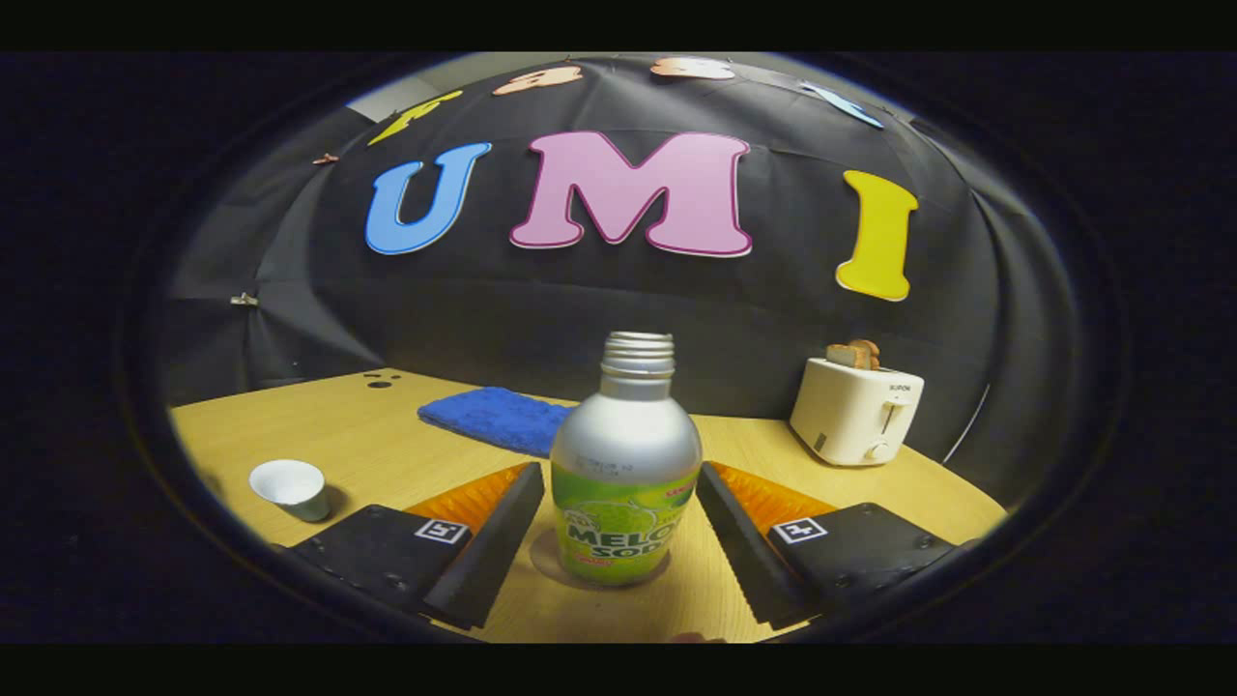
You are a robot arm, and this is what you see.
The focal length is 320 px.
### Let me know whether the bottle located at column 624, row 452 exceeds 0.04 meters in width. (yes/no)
Yes

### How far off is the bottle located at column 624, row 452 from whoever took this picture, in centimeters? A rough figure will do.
12 centimeters

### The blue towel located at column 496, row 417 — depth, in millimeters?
374 millimeters

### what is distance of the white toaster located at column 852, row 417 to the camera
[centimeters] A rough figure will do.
30 centimeters

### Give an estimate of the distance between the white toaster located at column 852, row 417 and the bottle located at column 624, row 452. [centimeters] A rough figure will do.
35 centimeters

